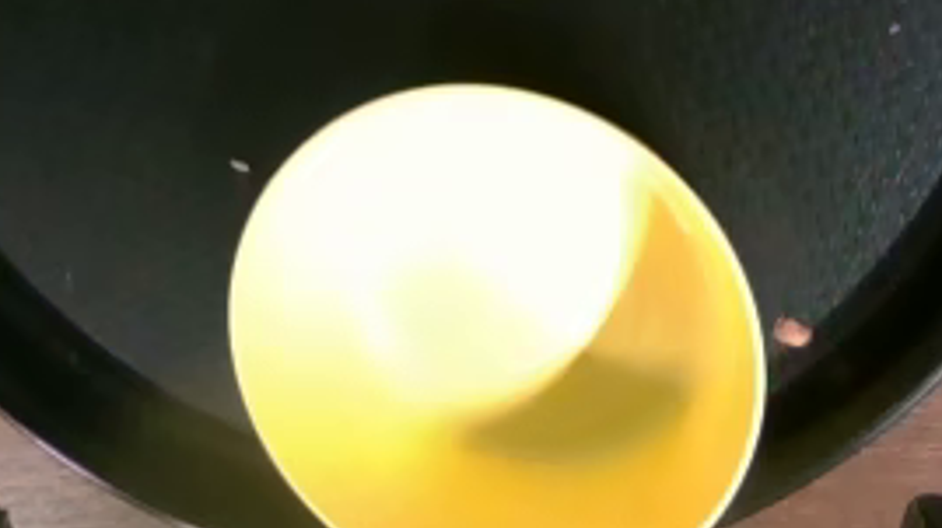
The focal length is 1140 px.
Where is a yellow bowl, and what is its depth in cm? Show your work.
Pixel: (495, 326)
Opposite edges: (232, 346), (761, 346)
Span in pixels = 761 - 232 = 529 px
True span: about 12.4 cm
Distance from the camera = focal length * true span / span in pixels = 1140 * 12.4 / 529 = 26.7 cm
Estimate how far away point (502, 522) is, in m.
0.278
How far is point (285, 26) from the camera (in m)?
0.297
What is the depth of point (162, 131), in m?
0.316
